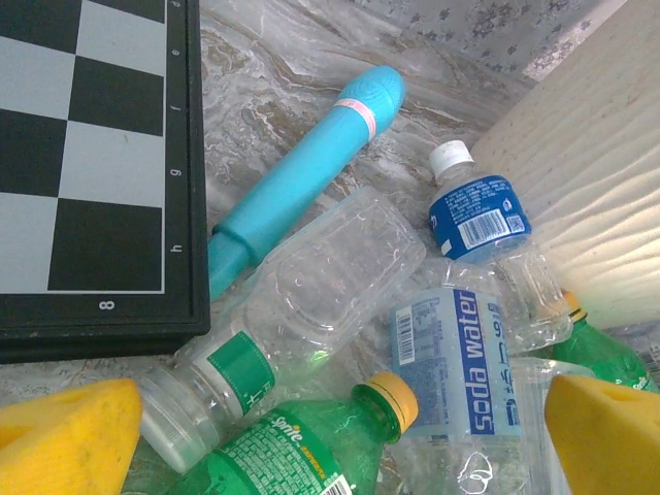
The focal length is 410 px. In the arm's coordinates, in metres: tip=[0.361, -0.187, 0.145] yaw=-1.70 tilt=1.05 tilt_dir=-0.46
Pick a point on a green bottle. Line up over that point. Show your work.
Green bottle: pixel (310, 448)
Spot straight below the gripper: (231, 432)
Offset right in the image: about 0.026 m
Offset up in the image: about -0.006 m
Image right, in the arm's axes = (cos(yaw), sin(yaw)) = (cos(-1.70), sin(-1.70)) = (-0.129, -0.992)
Image up, in the arm's axes = (-sin(yaw), cos(yaw)) = (0.992, -0.129)
Move = offset right * image right + offset up * image up = 0.026 * (-0.129, -0.992) + (-0.006) * (0.992, -0.129) = (-0.009, -0.025) m
Target = tip + move = (0.361, -0.187) + (-0.009, -0.025) = (0.352, -0.212) m
Distance to move = sqrt((-0.009)^2 + (-0.025)^2) = 0.027 m
Already lined up (within 0.02 m)? 0.027 >= 0.02, so no
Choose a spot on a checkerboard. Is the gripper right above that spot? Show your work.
Checkerboard: pixel (101, 164)
Spot straight below the gripper: (231, 432)
Offset right in the image: about -0.074 m
Offset up in the image: about 0.104 m
Image right, in the arm's axes = (cos(yaw), sin(yaw)) = (cos(-1.70), sin(-1.70)) = (-0.129, -0.992)
Image up, in the arm's axes = (-sin(yaw), cos(yaw)) = (0.992, -0.129)
Move = offset right * image right + offset up * image up = -0.074 * (-0.129, -0.992) + 0.104 * (0.992, -0.129) = (0.113, 0.060) m
Target = tip + move = (0.361, -0.187) + (0.113, 0.060) = (0.474, -0.127) m
Distance to move = sqrt(0.113^2 + 0.060^2) = 0.128 m
Lined up (within 0.02 m)? 0.128 >= 0.02, so no
